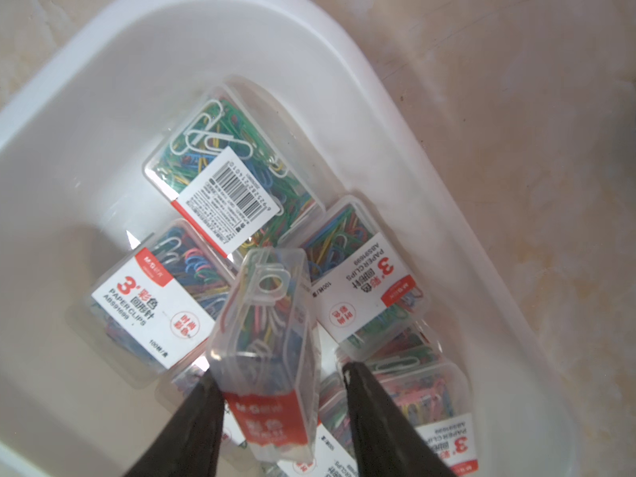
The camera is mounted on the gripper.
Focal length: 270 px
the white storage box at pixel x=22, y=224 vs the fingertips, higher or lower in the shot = Higher.
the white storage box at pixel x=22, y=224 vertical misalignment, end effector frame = Up 46 mm.
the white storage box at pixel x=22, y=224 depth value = 102 mm.
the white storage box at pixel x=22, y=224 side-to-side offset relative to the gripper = Left 101 mm.
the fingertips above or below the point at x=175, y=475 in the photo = Above.
